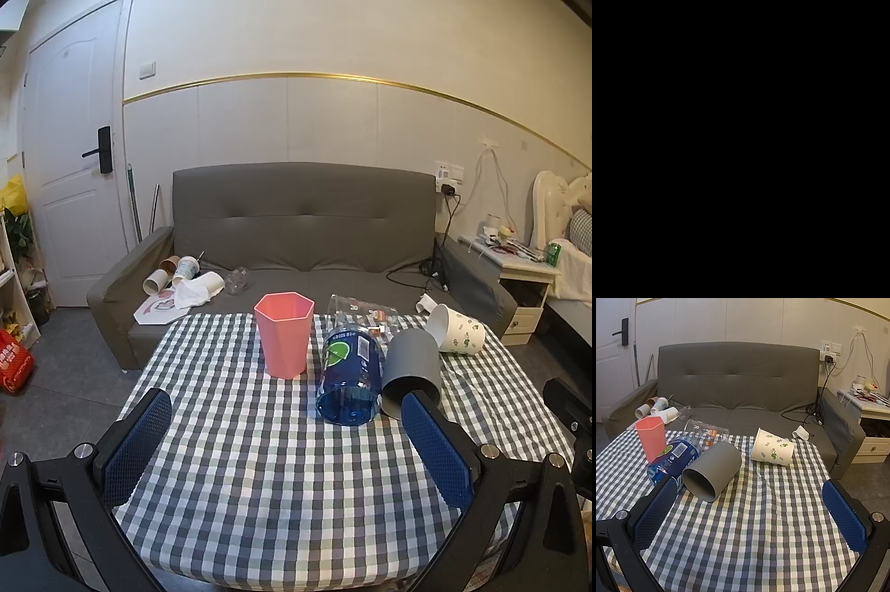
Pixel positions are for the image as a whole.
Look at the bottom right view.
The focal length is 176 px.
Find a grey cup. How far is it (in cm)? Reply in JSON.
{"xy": [712, 471], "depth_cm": 26.3}
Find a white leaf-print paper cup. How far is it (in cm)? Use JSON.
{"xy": [773, 448], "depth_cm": 34.6}
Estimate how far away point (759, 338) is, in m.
1.109
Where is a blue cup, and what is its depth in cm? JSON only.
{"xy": [675, 461], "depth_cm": 27.9}
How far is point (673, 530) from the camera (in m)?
0.217
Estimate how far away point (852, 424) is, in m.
0.753
